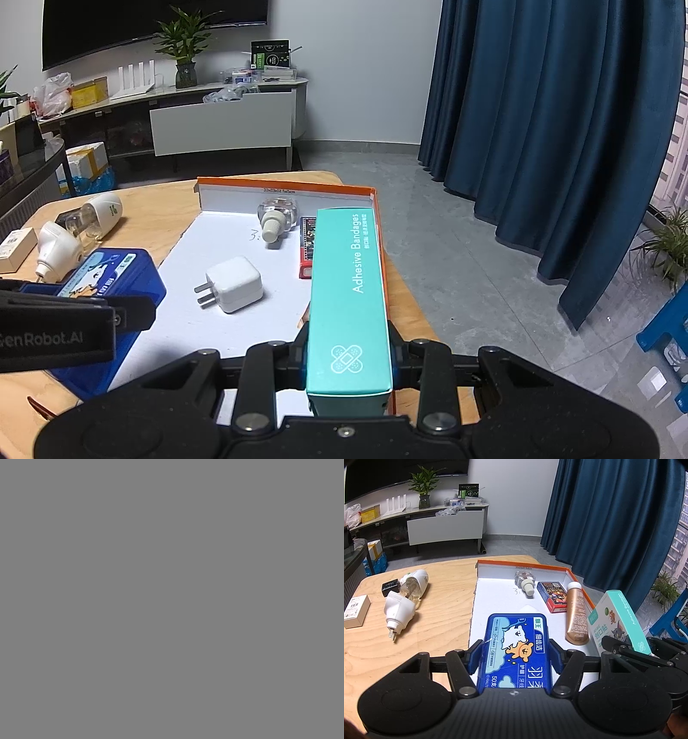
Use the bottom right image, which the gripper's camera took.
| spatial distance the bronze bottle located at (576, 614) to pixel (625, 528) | 1026 millimetres |
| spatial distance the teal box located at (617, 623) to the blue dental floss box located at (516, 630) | 124 millimetres |
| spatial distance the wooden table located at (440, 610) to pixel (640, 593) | 1026 millimetres |
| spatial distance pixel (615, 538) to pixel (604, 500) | 322 millimetres |
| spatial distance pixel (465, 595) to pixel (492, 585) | 73 millimetres |
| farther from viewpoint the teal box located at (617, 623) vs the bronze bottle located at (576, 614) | the bronze bottle |
